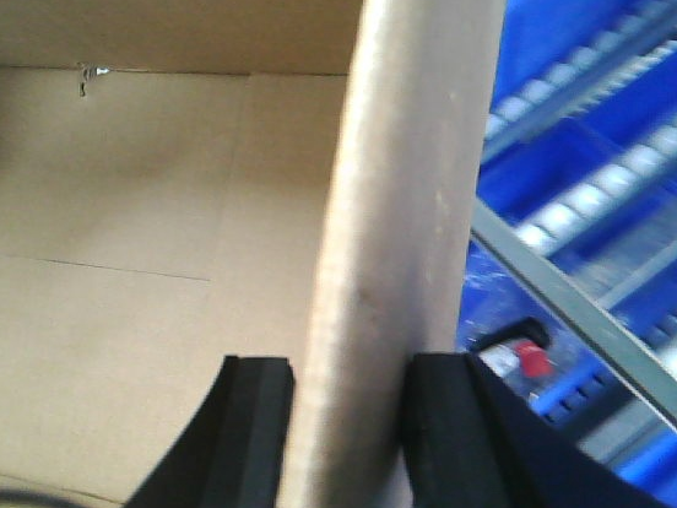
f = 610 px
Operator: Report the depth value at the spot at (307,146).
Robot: 34.3 cm or so.
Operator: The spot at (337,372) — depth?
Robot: Roughly 9.0 cm from the viewpoint.
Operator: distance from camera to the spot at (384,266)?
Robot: Somewhere near 9.4 cm.
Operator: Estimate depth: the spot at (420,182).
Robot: The depth is 10.5 cm.
